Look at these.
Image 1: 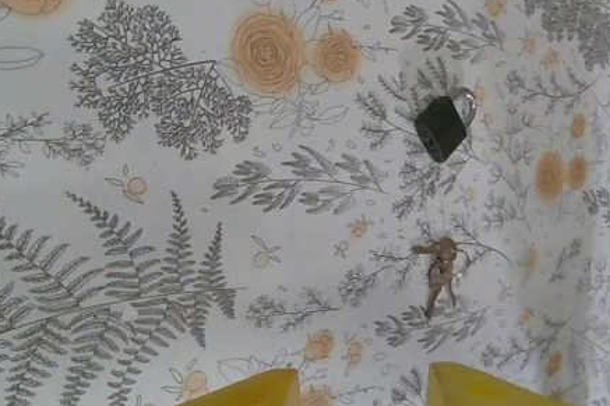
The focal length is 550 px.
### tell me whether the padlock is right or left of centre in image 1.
right

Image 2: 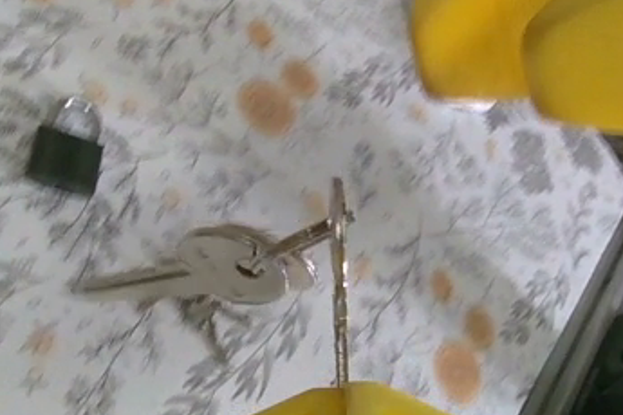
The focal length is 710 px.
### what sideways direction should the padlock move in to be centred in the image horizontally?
right

